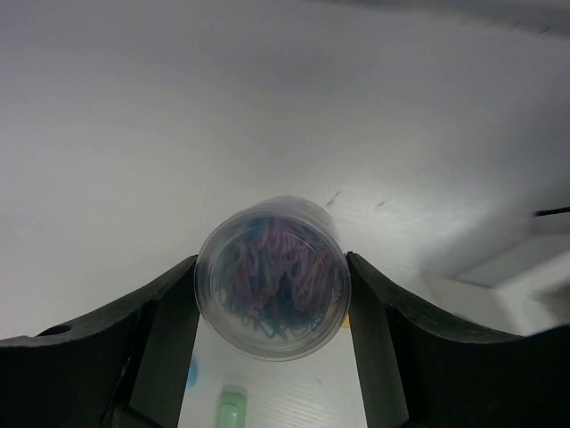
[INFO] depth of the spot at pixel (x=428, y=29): 0.320 meters.
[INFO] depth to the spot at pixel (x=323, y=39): 0.328 meters.
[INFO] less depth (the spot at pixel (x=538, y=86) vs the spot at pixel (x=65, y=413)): The spot at pixel (x=65, y=413).
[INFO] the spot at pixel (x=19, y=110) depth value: 0.349 meters.
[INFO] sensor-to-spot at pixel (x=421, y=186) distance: 0.308 meters.
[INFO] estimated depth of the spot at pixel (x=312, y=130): 0.321 meters.
